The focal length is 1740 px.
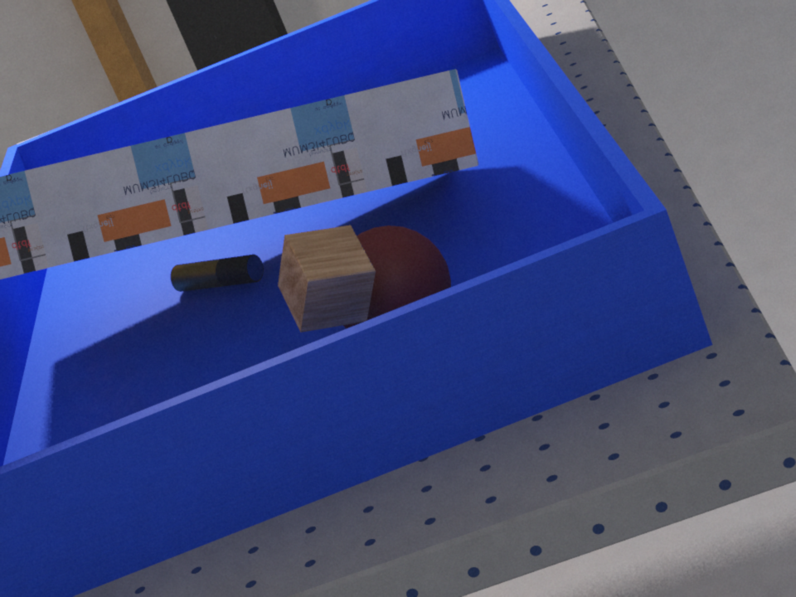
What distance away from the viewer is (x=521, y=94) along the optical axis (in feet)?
4.137

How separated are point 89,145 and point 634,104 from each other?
45.5cm

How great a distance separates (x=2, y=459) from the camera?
1021 mm

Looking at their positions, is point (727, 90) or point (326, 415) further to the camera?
point (727, 90)

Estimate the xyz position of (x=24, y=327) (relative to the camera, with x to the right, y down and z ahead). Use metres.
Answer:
(-0.254, 0.019, 1.184)

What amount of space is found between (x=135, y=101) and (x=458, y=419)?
0.617 metres

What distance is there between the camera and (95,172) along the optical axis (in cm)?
96.6

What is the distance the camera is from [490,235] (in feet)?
3.451

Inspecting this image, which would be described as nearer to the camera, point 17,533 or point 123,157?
point 17,533

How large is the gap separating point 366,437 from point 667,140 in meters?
2.471

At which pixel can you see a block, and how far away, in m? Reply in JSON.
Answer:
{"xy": [326, 278], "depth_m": 0.874}

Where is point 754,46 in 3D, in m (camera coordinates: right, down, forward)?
(0.716, -0.505, 3.492)

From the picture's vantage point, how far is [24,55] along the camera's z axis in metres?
4.012

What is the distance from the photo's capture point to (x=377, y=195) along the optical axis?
3.892 ft

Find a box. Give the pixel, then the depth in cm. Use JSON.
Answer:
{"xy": [233, 172], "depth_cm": 96.9}

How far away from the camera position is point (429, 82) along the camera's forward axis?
97.1cm

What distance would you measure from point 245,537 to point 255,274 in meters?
0.311

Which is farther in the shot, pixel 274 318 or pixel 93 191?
pixel 274 318

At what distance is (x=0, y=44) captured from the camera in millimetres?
3992
